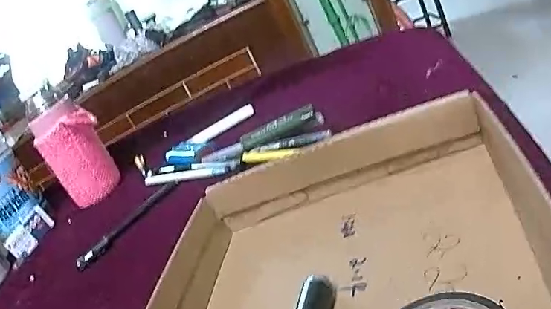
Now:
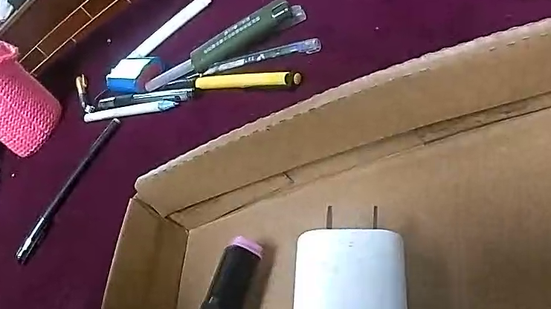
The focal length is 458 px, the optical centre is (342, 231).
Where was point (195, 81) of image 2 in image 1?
[242, 156]
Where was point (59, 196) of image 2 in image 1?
[121, 227]
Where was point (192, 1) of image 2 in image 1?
[238, 109]
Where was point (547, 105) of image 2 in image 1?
[462, 147]
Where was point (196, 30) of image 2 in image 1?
[241, 126]
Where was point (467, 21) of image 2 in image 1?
hidden
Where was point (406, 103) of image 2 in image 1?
[378, 145]
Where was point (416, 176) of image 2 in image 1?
[382, 188]
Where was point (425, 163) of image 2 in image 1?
[388, 182]
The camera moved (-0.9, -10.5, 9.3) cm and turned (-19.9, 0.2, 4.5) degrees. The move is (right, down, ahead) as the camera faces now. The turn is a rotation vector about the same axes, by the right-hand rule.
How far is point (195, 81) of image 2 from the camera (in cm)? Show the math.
In image 1: (242, 156)
Lens distortion: too large to triangulate
Depth ≈ 29.0 cm
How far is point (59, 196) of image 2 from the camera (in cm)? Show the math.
In image 1: (121, 227)
Lens distortion: too large to triangulate
Depth ≈ 31.2 cm
